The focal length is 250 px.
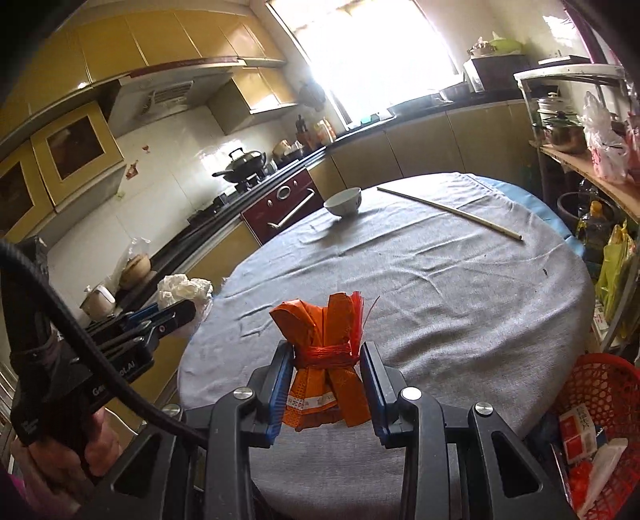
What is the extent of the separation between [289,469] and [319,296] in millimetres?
294

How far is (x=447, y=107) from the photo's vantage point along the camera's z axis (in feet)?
3.48

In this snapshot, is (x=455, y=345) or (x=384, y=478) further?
(x=455, y=345)

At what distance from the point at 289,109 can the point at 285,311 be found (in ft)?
7.56

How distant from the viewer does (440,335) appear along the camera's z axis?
0.25 meters

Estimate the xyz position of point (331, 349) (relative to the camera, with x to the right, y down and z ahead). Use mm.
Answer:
(4, 32, 114)

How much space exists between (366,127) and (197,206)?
121.4 centimetres

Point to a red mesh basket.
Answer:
(600, 383)

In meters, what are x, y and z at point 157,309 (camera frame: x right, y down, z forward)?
(-0.145, 0.023, 0.179)

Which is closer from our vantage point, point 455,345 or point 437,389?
point 437,389

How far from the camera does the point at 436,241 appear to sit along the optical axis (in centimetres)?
39.7

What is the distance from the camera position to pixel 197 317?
193mm

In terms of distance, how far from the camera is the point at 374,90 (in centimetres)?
161.4

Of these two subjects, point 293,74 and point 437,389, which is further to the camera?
point 293,74

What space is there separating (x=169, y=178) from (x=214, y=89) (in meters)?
0.72

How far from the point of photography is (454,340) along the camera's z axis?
24.0 cm

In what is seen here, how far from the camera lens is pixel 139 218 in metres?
1.02

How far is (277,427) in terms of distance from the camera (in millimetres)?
76
